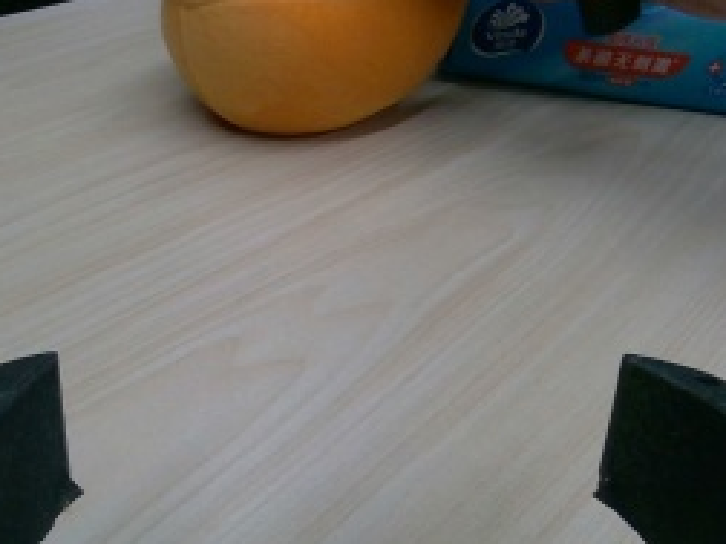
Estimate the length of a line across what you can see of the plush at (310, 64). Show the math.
Real size ≈ 12.5 cm
Opposite edges: (177, 64), (436, 64)
Size in pixels = 436 − 177 = 259 px
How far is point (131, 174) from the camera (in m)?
0.280
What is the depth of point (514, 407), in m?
0.190
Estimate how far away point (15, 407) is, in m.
0.079
